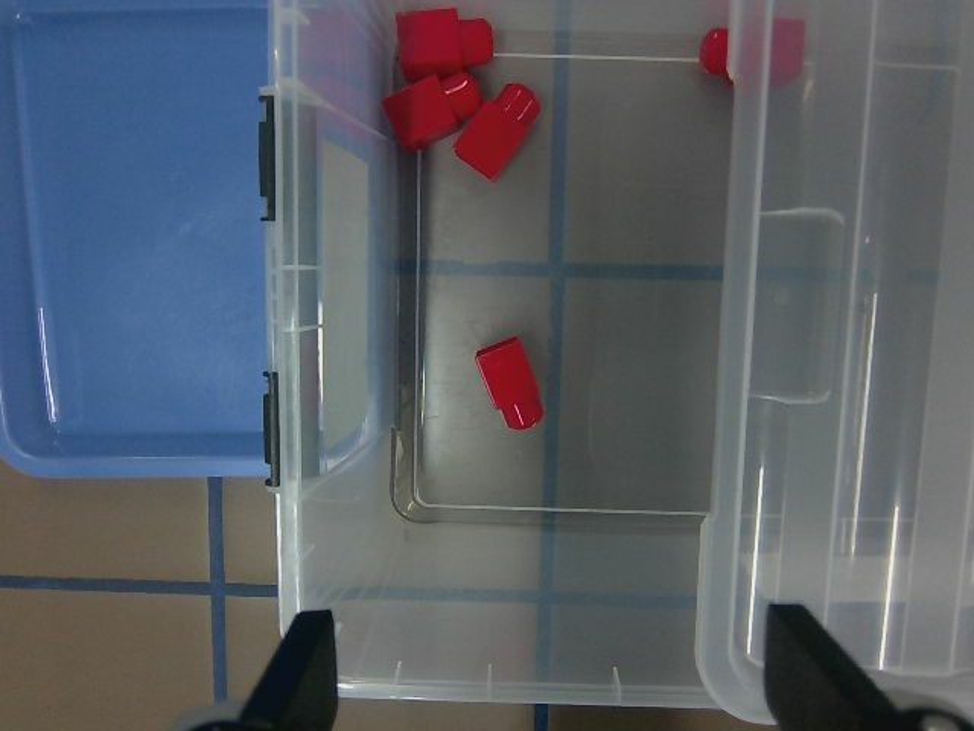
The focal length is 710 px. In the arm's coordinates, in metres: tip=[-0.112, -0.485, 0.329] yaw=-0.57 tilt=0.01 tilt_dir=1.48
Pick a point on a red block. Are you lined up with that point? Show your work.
Red block: pixel (495, 133)
Where the gripper would land: (516, 412)
Error right in the picture ≈ -0.009 m
Error up in the picture ≈ 0.171 m
Picture right, in the arm's axes = (cos(yaw), sin(yaw)) = (cos(-0.57), sin(-0.57)) = (0.842, -0.540)
Picture up, in the arm's axes = (-sin(yaw), cos(yaw)) = (0.540, 0.842)
Move = error right × picture right + error up × picture up = -0.009 × (0.842, -0.540) + 0.171 × (0.540, 0.842) = (0.085, 0.149) m
New position = tip + move = (-0.112, -0.485) + (0.085, 0.149) = (-0.027, -0.336) m
Distance to move = √(0.085² + 0.149²) = 0.172 m
Lined up (within 0.02 m)? 0.172 ≥ 0.02, so no
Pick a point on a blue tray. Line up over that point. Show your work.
Blue tray: pixel (133, 326)
Where the gripper would land: (516, 412)
Error right in the picture ≈ -0.260 m
Error up in the picture ≈ 0.059 m
Picture right, in the arm's axes = (cos(yaw), sin(yaw)) = (cos(-0.57), sin(-0.57)) = (0.842, -0.540)
Picture up, in the arm's axes = (-sin(yaw), cos(yaw)) = (0.540, 0.842)
Move = error right × picture right + error up × picture up = -0.260 × (0.842, -0.540) + 0.059 × (0.540, 0.842) = (-0.187, 0.190) m
New position = tip + move = (-0.112, -0.485) + (-0.187, 0.190) = (-0.299, -0.295) m
Distance to move = √((-0.187)² + 0.190²) = 0.267 m
Already lined up (within 0.02 m)? 0.267 ≥ 0.02, so no
